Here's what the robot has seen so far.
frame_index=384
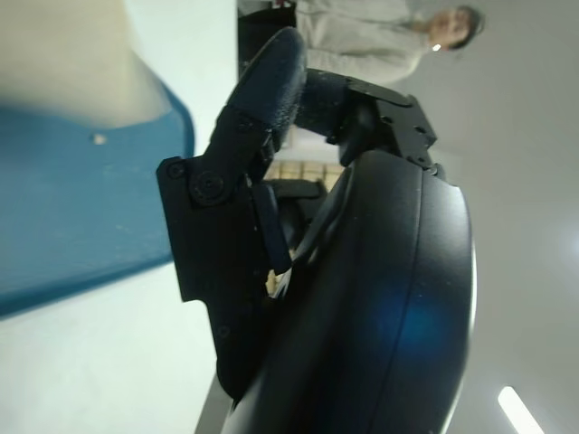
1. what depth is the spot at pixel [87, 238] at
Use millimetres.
About 196mm.
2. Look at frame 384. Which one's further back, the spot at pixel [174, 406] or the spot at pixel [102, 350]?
The spot at pixel [174, 406].
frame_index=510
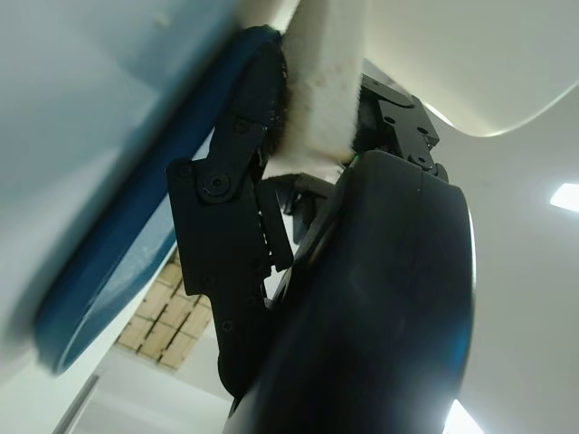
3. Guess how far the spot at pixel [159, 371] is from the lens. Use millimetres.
About 3064mm.
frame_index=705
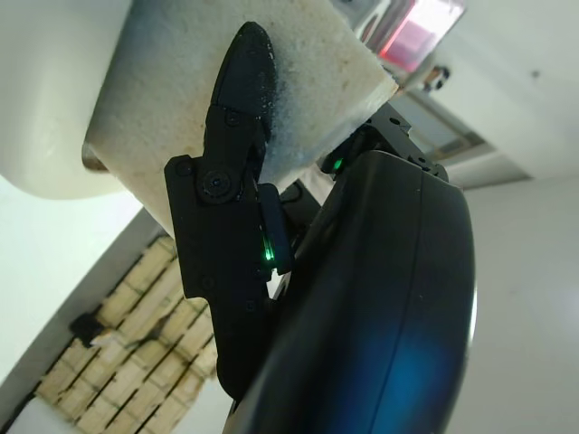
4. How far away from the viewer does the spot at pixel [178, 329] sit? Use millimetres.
About 2957mm.
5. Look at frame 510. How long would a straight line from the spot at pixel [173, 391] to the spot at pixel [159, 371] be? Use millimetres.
About 285mm.
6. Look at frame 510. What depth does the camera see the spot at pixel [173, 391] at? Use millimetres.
About 3071mm.
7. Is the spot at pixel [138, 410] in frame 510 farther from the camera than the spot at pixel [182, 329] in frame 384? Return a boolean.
True
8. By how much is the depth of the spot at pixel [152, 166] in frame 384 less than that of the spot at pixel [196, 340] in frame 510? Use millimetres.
2796mm.
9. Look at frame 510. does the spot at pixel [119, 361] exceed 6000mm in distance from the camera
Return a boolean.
False
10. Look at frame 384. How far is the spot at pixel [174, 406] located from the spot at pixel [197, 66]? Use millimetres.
About 454mm.
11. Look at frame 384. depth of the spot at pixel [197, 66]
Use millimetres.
About 364mm.
